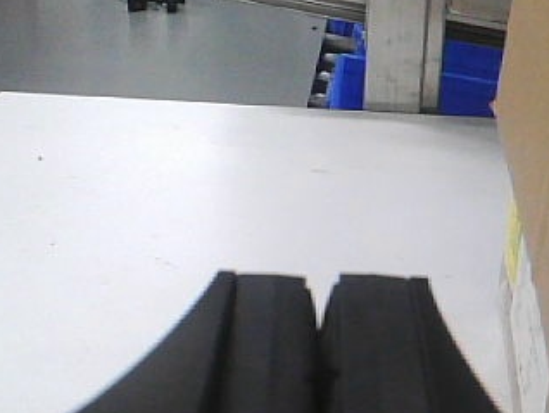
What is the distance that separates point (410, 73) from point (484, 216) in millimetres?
206

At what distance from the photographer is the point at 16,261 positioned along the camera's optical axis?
0.504m

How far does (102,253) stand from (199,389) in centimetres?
44.5

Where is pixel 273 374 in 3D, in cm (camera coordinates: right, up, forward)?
(0.0, -1.7, 9.1)

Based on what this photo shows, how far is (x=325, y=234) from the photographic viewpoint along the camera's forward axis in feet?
1.787

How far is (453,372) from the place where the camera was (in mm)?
92

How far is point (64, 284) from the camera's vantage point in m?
0.485

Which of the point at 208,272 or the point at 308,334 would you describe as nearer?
the point at 308,334

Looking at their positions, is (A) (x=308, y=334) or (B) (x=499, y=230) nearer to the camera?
(A) (x=308, y=334)

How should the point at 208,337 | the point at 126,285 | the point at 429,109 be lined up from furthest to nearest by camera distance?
the point at 429,109 → the point at 126,285 → the point at 208,337

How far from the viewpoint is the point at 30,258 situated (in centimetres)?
50.9

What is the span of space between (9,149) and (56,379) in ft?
0.925

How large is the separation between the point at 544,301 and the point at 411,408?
179mm

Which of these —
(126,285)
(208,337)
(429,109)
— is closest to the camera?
(208,337)

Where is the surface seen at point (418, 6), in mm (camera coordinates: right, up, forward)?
(120, 167, 701)

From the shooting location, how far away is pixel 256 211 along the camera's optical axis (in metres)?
0.571

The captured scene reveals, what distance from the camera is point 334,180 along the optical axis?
61.4 centimetres

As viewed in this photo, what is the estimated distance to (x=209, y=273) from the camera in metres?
0.499

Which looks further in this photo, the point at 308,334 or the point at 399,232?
the point at 399,232

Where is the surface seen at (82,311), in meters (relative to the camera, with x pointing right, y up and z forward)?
(-0.102, -0.055, 0.462)

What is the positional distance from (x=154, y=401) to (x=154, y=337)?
367mm

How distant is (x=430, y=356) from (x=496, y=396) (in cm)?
33.2

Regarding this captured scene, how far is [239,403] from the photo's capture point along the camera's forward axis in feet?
0.282
